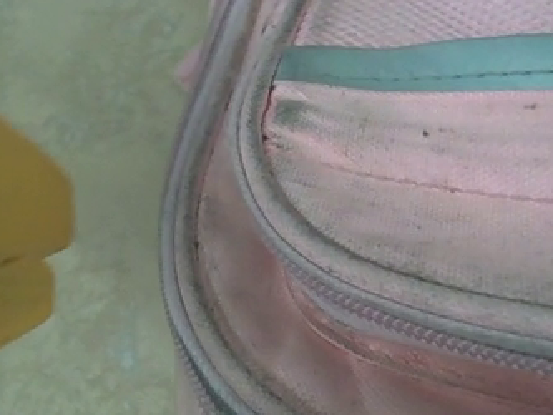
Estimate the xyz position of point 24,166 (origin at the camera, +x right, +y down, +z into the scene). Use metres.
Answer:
(-0.044, -0.007, 0.111)

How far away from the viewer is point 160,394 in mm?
251

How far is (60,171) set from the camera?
4.77 inches

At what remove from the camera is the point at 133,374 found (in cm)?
26.0

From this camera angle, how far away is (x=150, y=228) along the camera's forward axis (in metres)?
0.294

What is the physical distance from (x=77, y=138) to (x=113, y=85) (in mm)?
35

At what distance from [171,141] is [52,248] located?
0.669ft

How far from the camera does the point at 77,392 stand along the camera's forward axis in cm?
26.8

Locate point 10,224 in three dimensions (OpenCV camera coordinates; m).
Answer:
(-0.044, 0.003, 0.105)

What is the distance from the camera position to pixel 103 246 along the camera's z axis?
0.984 ft

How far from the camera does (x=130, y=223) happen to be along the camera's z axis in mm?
300

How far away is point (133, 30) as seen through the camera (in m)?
0.366

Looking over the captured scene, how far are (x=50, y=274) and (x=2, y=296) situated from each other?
0.014 metres

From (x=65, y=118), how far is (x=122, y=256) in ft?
0.346

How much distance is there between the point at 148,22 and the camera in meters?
0.363

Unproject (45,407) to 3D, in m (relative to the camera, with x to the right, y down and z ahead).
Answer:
(-0.100, 0.087, 0.270)

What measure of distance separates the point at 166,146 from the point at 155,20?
0.088 meters
